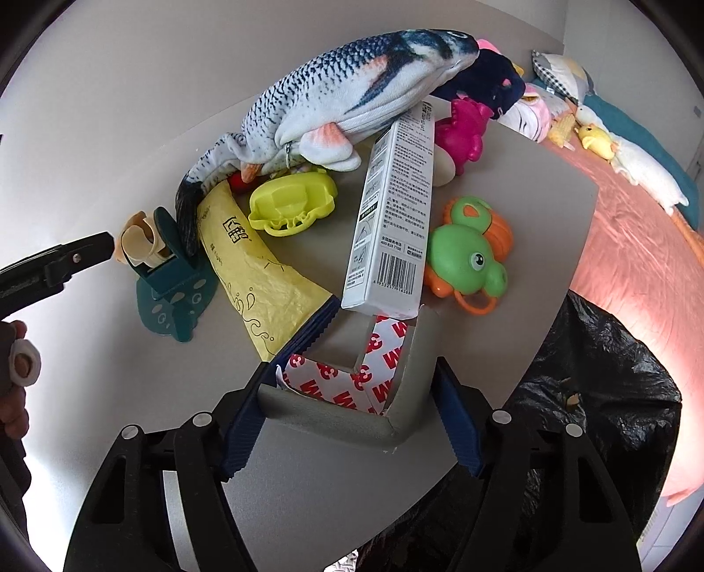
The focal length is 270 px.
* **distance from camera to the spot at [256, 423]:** 8.8 centimetres
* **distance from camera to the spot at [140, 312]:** 14.8 centimetres
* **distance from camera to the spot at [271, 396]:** 9.0 centimetres
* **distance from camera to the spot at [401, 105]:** 11.3 centimetres
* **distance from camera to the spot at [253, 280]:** 12.2 centimetres
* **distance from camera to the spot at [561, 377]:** 30.0 centimetres
